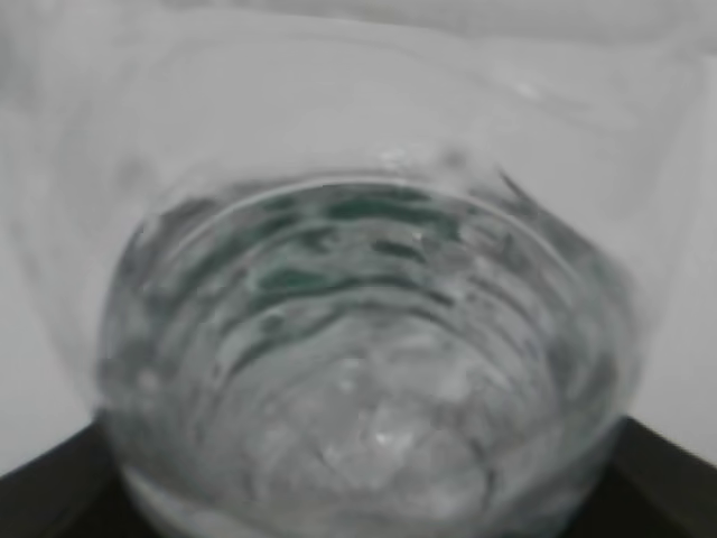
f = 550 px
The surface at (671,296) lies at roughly 0.182 m from the camera.
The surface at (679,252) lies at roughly 0.197 m from the camera.
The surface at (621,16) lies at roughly 0.343 m from the camera.
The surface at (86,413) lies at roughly 0.159 m from the camera.
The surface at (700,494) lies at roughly 0.067 m from the camera.
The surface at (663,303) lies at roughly 0.179 m from the camera.
